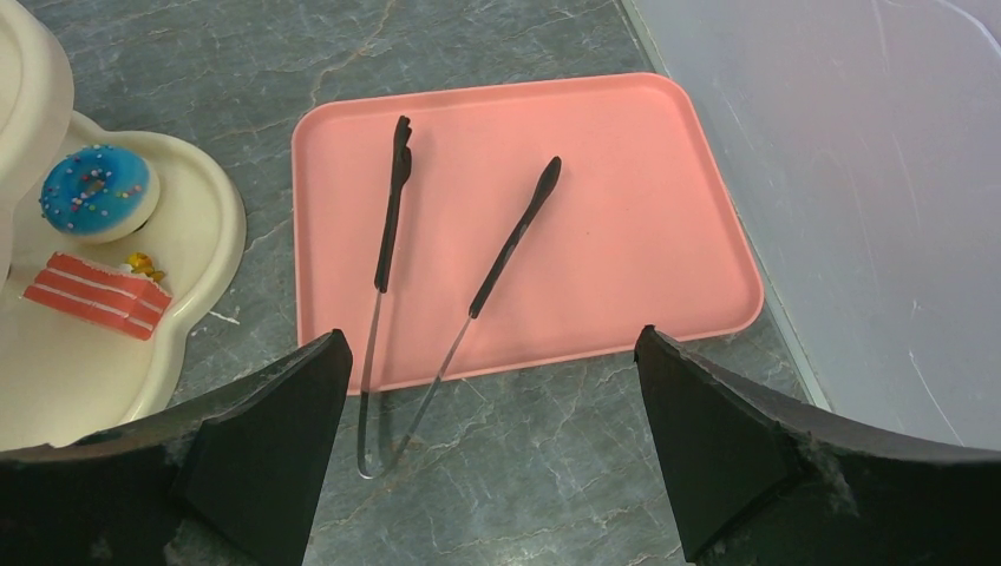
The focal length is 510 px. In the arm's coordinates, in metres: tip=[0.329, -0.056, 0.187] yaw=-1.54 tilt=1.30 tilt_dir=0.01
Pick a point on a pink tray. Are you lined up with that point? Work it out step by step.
Pink tray: pixel (630, 260)
Spot straight below the gripper: (479, 428)
Gap right in the picture ≈ 0.104 m
Gap up in the picture ≈ 0.114 m
Picture right, in the arm's axes = (cos(yaw), sin(yaw)) = (cos(-1.54), sin(-1.54)) = (0.031, -1.000)
Picture up, in the arm's axes = (-sin(yaw), cos(yaw)) = (1.000, 0.031)
Move = gap right × picture right + gap up × picture up = 0.104 × (0.031, -1.000) + 0.114 × (1.000, 0.031) = (0.117, -0.100) m
Target = tip + move = (0.329, -0.056) + (0.117, -0.100) = (0.446, -0.156) m
Length of the move = √(0.117² + (-0.100)²) = 0.154 m
Lined up (within 0.02 m)? 0.154 ≥ 0.02, so no
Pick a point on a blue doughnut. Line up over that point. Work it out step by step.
Blue doughnut: pixel (95, 185)
Spot straight below the gripper: (479, 428)
Gap right in the picture ≈ -0.250 m
Gap up in the picture ≈ 0.144 m
Picture right, in the arm's axes = (cos(yaw), sin(yaw)) = (cos(-1.54), sin(-1.54)) = (0.031, -1.000)
Picture up, in the arm's axes = (-sin(yaw), cos(yaw)) = (1.000, 0.031)
Move = gap right × picture right + gap up × picture up = -0.250 × (0.031, -1.000) + 0.144 × (1.000, 0.031) = (0.136, 0.254) m
Target = tip + move = (0.329, -0.056) + (0.136, 0.254) = (0.465, 0.198) m
Length of the move = √(0.136² + 0.254²) = 0.288 m
Lined up before moving (within 0.02 m)? 0.288 ≥ 0.02, so no
